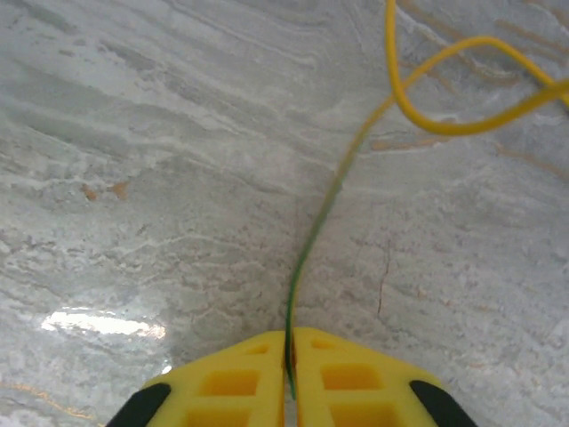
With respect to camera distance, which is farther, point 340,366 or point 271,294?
point 271,294

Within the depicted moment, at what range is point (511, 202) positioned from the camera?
0.307 ft

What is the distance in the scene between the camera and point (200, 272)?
9.1cm

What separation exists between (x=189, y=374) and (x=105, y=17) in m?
0.085

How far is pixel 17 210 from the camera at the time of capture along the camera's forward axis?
0.086m

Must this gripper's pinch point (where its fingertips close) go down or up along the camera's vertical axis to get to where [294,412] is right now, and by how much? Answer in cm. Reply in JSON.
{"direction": "down", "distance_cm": 1.9}

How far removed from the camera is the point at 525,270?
96 millimetres

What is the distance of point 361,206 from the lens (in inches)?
3.60

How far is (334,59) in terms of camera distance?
0.287 feet

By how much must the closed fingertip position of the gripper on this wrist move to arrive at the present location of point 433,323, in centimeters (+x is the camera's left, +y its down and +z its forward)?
(-4.0, -0.5, 0.2)

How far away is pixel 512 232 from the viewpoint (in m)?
0.094

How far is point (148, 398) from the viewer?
6.0cm

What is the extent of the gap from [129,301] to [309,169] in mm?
58

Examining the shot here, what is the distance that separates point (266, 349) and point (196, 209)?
38 millimetres

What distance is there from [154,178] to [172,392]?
5.0 centimetres

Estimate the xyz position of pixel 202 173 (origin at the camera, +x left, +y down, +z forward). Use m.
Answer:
(0.021, -0.010, 0.088)

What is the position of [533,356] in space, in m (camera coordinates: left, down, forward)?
(-0.071, 0.041, 0.098)

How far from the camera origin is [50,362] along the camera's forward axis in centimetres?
9.0

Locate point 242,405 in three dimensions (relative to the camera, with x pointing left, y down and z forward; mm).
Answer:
(7, 33, 59)

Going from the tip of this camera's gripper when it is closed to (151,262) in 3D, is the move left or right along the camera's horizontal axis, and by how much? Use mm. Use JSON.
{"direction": "left", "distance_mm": 36}

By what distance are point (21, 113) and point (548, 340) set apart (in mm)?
153

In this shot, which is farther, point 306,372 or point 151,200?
point 151,200

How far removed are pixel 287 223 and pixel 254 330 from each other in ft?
0.098

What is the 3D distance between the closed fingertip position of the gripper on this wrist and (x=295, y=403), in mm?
16
